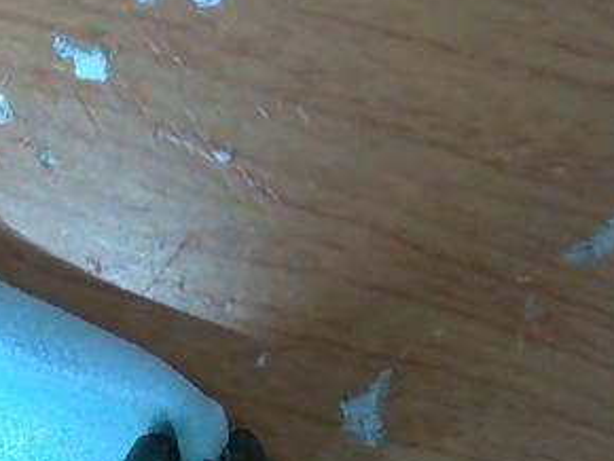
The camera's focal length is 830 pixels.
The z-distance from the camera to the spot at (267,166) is 8.6 cm.
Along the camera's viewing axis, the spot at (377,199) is 8.6 cm out.
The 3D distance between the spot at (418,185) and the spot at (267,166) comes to 1.5 cm.
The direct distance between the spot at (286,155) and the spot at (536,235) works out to 2.5 cm.
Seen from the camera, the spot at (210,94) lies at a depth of 8.5 cm.
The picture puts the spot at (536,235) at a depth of 8.4 cm.
